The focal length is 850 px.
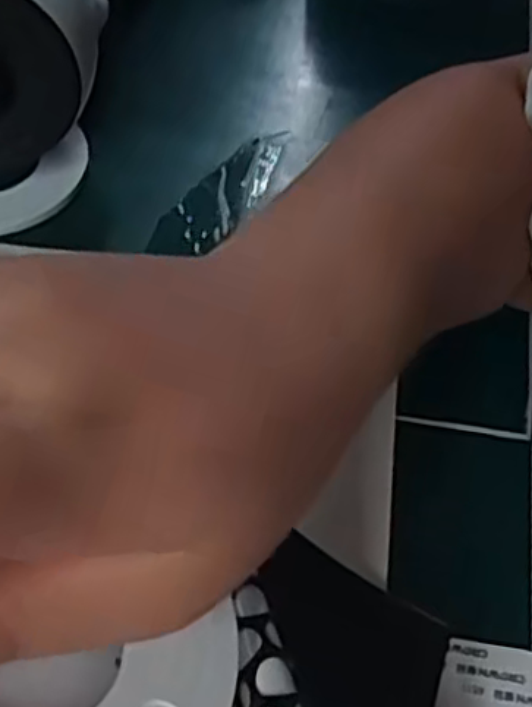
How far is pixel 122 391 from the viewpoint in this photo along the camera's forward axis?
5.04 inches

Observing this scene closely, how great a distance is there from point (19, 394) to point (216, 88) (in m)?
0.370

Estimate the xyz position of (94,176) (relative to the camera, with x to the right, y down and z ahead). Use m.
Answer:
(-0.084, -0.088, 0.421)

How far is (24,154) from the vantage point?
38.4cm

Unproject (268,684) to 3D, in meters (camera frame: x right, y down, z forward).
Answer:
(0.001, 0.070, 0.180)

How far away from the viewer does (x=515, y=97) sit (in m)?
0.291

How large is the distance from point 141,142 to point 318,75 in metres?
0.105

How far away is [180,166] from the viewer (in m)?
0.430

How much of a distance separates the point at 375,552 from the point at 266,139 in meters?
0.228

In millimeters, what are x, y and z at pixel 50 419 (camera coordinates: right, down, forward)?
(-30, 9, 121)

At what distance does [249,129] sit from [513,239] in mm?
206

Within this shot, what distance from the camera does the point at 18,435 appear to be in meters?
0.117

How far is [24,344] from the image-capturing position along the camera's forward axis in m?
0.128

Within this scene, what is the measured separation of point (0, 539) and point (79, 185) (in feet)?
1.055

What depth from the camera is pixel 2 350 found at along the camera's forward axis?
126 millimetres

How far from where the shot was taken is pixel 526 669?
280mm

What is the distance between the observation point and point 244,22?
0.502 m

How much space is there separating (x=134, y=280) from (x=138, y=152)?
30.1 centimetres
